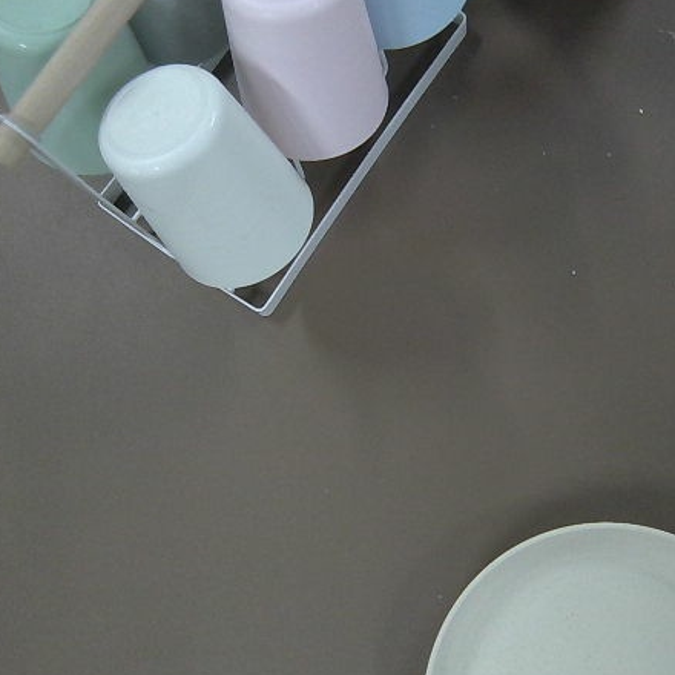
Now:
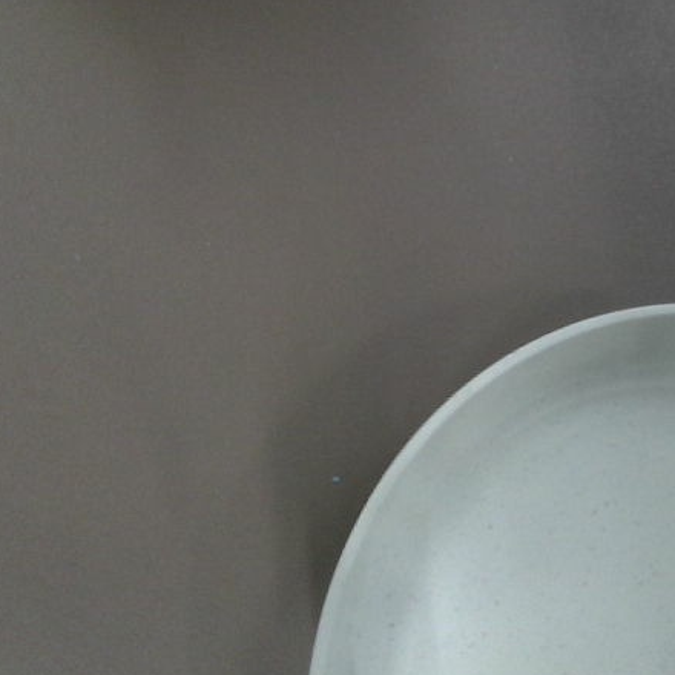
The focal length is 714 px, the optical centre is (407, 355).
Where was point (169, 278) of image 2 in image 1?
[365, 497]
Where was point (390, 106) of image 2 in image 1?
[467, 407]
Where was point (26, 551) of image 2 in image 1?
[308, 622]
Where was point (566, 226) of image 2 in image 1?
[559, 465]
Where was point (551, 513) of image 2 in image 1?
[546, 617]
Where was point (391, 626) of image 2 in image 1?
[466, 667]
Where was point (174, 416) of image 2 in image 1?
[368, 563]
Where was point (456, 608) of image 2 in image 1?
[498, 661]
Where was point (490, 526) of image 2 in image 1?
[515, 622]
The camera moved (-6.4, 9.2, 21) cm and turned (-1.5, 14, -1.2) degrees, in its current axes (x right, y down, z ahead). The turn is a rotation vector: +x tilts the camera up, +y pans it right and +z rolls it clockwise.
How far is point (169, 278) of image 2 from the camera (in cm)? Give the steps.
In image 1: (365, 497)
Lens distortion: small
Corrected for the turn = (365, 497) rotated by (1.5, -14, 1.2) degrees = (181, 481)
Shift in y = 481 - 278 = 203 px
Pixels from centre = 481 - 355 = 126 px
Depth = (focal length * move down - pixels from centre * move ahead) / shift = (714 * 9.2 - 126 * 21) / 203 = (6568.8 - 2646) / 203 = 3922.8 / 203 = 19.3 cm
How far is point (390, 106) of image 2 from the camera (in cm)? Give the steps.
In image 1: (467, 407)
Lens distortion: small
Corrected for the turn = (467, 407) rotated by (1.5, -14, 1.2) degrees = (291, 388)
Shift in y = 388 - 106 = 282 px
Pixels from centre = 388 - 355 = 33 px
Depth = (focal length * move down - pixels from centre * move ahead) / shift = (714 * 9.2 - 33 * 21) / 282 = (6568.8 - 693) / 282 = 5875.8 / 282 = 20.8 cm
